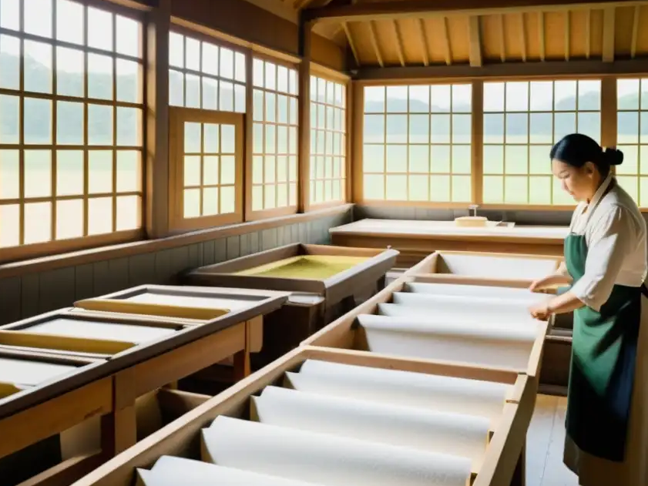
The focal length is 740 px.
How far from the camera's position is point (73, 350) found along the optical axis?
8.25ft

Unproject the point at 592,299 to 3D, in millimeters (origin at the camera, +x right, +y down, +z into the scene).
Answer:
(888, 186, 2428)

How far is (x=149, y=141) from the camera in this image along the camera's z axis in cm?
412

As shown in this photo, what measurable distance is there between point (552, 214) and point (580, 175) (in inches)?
179

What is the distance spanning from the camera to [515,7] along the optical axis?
5.60m

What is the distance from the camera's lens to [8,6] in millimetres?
3248

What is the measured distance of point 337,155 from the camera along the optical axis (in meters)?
7.23

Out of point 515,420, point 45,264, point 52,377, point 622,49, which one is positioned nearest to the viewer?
point 515,420

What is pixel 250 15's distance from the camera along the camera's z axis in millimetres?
5180

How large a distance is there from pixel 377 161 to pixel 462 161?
196 inches

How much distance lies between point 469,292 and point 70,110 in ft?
6.87

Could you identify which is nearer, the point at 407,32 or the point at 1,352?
the point at 1,352

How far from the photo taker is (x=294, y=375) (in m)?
2.03

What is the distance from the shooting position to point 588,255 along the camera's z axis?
99.6 inches

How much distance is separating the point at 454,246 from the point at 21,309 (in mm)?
3864

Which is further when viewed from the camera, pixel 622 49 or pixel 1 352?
pixel 622 49

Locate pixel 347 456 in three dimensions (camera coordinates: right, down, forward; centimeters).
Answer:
(5, 44, 150)

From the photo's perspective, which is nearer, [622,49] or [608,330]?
[608,330]

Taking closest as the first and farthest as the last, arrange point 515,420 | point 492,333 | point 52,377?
point 515,420, point 52,377, point 492,333

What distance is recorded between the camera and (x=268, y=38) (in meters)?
5.47

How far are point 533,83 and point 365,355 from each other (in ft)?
18.2

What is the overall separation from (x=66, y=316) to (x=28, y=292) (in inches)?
16.7

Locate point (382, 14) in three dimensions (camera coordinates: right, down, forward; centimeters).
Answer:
(46, -180, 589)
